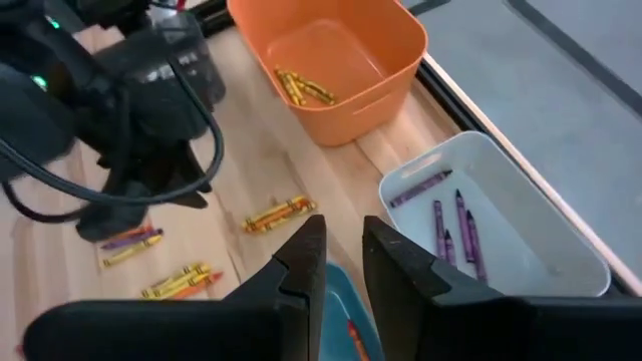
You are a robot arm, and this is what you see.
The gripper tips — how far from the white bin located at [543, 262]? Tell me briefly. Roughly 14.1 in.
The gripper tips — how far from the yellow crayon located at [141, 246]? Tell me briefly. Roughly 17.0 in.
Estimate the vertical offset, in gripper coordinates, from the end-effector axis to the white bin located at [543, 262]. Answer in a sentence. The up/down offset of the white bin located at [543, 262] from the tool axis, in gripper coordinates, is 6.3 in down.
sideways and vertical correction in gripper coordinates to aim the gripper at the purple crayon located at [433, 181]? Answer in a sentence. Move 5.4 in right and 3.7 in down.
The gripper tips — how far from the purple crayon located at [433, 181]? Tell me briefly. Roughly 13.3 in.
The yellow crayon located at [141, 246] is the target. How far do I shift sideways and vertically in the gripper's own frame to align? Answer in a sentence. The gripper should go 10.1 in left and 7.5 in down.
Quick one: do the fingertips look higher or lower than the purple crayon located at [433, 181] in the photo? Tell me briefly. The fingertips are lower in the photo.
